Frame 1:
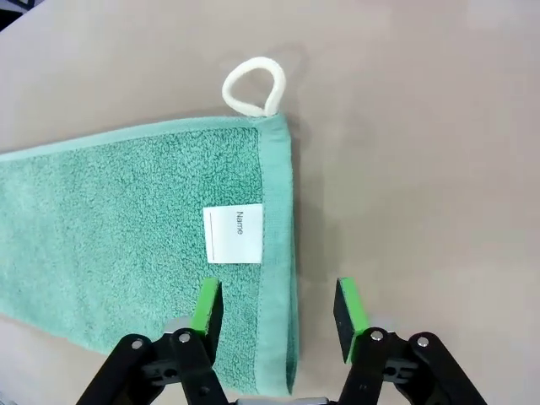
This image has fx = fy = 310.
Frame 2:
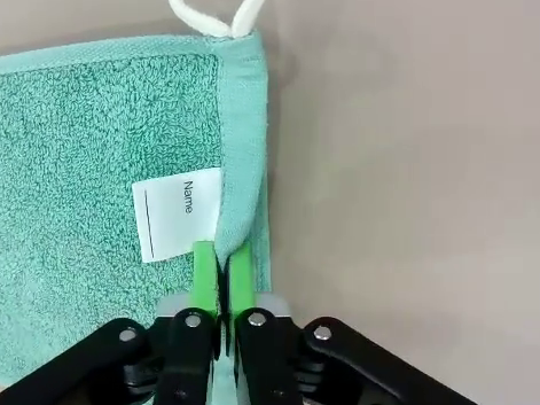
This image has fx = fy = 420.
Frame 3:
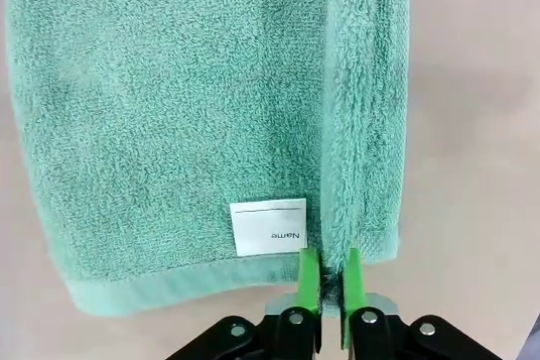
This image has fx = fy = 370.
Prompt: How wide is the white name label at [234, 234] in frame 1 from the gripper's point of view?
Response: 33mm

